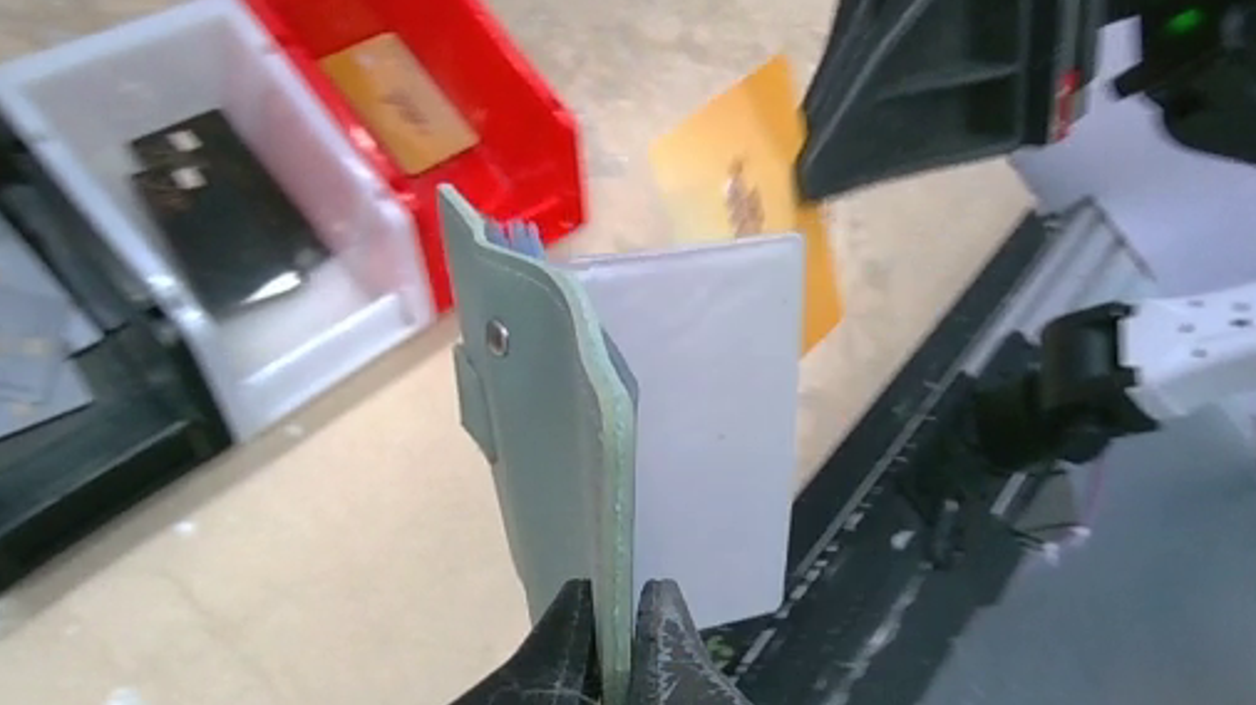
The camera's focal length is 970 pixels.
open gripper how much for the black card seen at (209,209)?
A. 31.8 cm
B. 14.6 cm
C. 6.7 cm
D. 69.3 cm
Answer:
C.
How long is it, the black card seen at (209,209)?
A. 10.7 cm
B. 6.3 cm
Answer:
A.
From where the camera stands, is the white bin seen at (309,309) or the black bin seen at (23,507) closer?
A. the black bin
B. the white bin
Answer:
A.
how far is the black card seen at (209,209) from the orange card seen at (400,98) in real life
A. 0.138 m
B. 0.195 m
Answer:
A.
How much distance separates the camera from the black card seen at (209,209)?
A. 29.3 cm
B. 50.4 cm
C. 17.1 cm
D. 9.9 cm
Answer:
B.
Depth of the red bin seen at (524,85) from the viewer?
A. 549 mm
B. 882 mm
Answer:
A.
